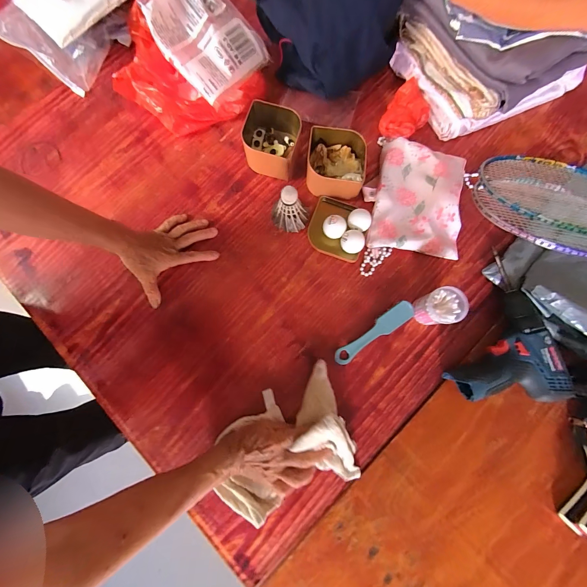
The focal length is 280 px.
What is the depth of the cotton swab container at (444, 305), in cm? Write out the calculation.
Edge pixels: (412, 304), (469, 305)
Real size across the view ≈ 8.9 cm
Size in the image = √((469 − 412)² + (305 − 304)²) = 57 px
Distance = focal length × real size / size in the image = 280 × 8.9 / 57 = 43.7 cm
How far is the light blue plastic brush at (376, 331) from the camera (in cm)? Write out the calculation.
Edge pixels: (335, 361), (412, 305)
Real size across the view ≈ 15.6 cm
Size in the image = √((412 − 335)² + (361 − 305)²) = 95 px
Distance = focal length × real size / size in the image = 280 × 15.6 / 95 = 46.0 cm
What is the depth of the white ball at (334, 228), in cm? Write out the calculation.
Edge pixels: (322, 227), (347, 227)
Real size across the view ≈ 4.3 cm
Size in the image = 347 − 322 = 25 px
Distance = focal length × real size / size in the image = 280 × 4.3 / 25 = 48.2 cm
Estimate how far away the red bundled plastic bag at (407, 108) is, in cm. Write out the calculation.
Edge pixels: (381, 136), (423, 94)
Real size across the view ≈ 11.3 cm
Size in the image = √((423 − 381)² + (136 − 94)²) = 59 px
Distance = focal length × real size / size in the image = 280 × 11.3 / 59 = 53.6 cm
